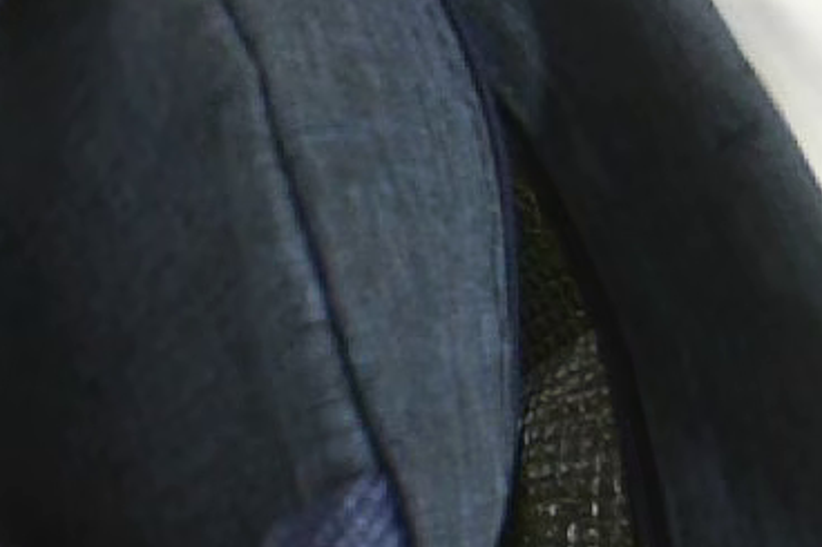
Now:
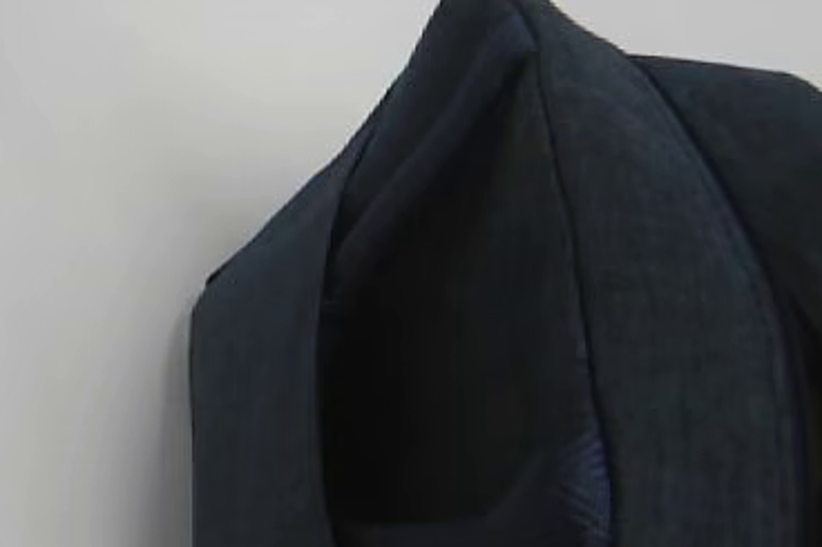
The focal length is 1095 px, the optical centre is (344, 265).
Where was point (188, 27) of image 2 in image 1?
out of view
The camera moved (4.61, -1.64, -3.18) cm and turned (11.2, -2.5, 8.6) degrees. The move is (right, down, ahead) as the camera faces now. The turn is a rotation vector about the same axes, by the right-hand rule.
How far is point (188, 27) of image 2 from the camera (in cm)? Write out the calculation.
Same point in image 1: out of view, so can't triangulate
Depth ≈ 51.6 cm
